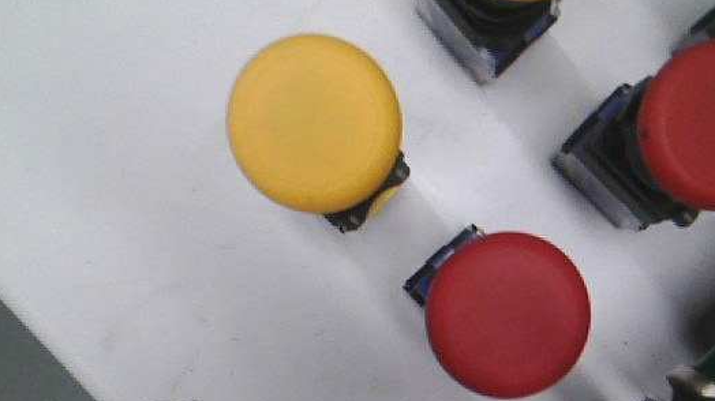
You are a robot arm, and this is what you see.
The yellow button seen at [315, 116] is roughly 4 cm across.
The red button seen at [506, 303] is roughly 4 cm across.
The estimated depth of the yellow button seen at [315, 116] from the camera is 15 cm.
